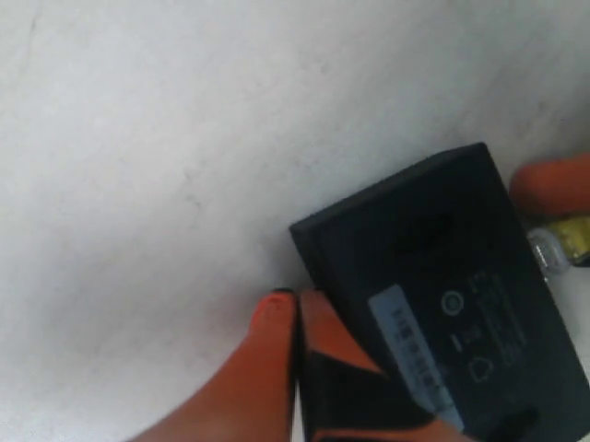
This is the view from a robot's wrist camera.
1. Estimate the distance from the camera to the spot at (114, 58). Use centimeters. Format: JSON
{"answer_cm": 12.4}
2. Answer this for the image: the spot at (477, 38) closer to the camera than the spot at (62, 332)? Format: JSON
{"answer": false}
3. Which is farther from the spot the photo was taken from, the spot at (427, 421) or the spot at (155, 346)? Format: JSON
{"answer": "spot at (155, 346)"}
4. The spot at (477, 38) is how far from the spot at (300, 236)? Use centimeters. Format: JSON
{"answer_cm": 8.9}
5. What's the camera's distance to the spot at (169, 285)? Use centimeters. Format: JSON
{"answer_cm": 12.4}
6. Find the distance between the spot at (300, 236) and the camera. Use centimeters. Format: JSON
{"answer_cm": 11.9}
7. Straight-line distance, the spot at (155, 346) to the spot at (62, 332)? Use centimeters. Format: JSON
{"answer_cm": 2.4}
